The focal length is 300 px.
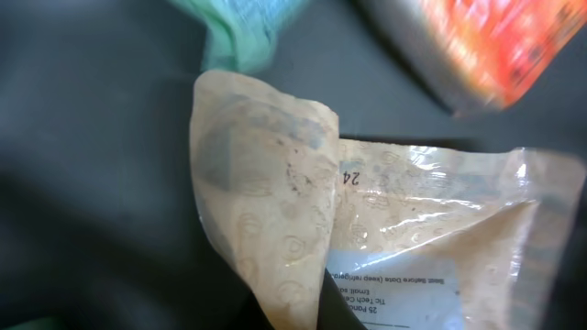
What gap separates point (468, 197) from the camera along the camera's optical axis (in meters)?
0.110

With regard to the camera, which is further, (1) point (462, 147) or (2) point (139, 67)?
(1) point (462, 147)

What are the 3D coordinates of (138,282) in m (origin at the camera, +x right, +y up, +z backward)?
(-0.055, -0.041, -0.104)

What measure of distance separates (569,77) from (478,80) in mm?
69

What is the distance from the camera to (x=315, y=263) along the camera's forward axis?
7.1cm

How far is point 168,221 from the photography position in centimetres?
10.4

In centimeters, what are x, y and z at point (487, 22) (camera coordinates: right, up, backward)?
(5.9, 4.4, -9.0)

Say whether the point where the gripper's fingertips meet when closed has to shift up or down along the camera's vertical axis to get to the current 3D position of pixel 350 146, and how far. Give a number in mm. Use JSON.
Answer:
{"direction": "up", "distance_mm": 41}

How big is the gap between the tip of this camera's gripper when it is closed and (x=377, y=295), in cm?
3.2

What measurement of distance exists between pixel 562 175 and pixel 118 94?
178 millimetres

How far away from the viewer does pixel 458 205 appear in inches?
4.29

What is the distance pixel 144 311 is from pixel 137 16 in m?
0.101

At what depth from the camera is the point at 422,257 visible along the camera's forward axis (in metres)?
0.105

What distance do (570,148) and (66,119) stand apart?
19.6 cm

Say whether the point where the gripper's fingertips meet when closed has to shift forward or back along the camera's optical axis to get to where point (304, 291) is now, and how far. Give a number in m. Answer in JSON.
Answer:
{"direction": "back", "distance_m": 0.027}

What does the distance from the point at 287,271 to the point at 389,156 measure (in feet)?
0.190

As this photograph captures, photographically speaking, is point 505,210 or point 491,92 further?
point 505,210

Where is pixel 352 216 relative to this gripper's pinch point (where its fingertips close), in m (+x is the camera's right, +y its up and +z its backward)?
(0.020, 0.017, -0.005)

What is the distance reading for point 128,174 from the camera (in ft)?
0.331

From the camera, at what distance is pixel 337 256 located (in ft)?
0.329

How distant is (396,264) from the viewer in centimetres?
10.3

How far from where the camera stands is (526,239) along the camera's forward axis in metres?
0.116

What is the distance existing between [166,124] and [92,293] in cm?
6.4

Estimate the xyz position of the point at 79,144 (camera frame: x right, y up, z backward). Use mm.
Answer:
(-71, 7, -97)

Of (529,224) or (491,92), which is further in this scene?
(529,224)
